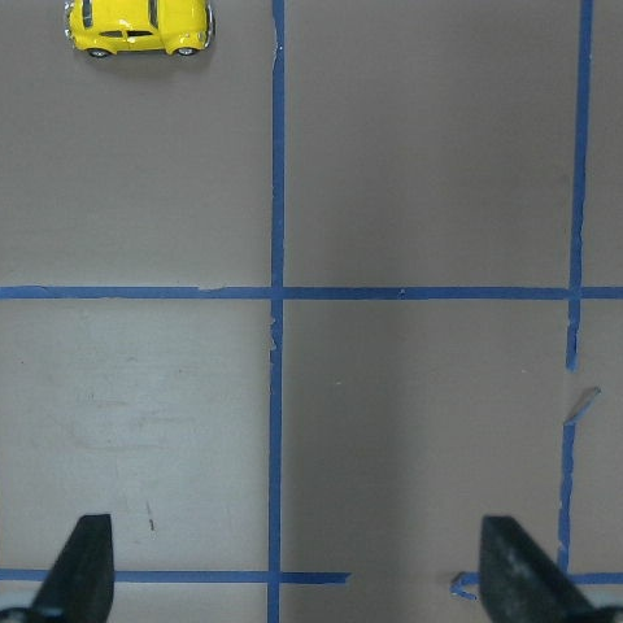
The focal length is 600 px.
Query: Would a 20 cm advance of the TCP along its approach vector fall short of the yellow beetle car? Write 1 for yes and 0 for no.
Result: 1
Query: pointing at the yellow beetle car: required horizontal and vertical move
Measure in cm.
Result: left: 12.0, then up: 24.2
